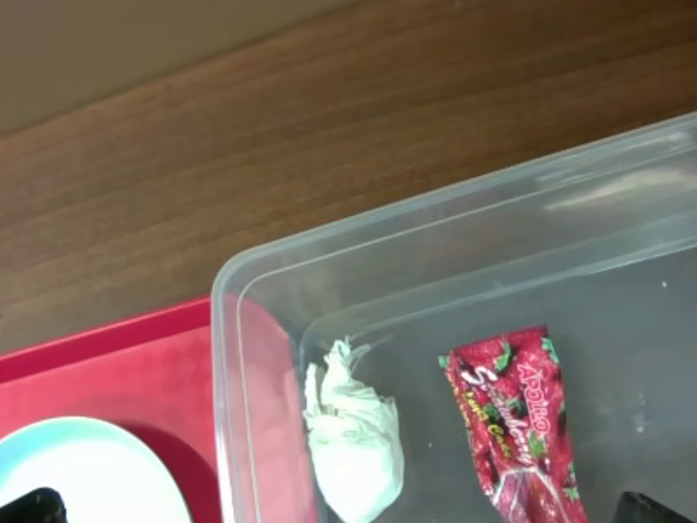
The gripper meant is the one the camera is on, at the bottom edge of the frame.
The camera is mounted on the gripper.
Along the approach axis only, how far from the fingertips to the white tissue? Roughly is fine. approximately 6 inches
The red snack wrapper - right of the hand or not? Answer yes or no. yes
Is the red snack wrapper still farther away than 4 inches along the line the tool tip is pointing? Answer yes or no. yes
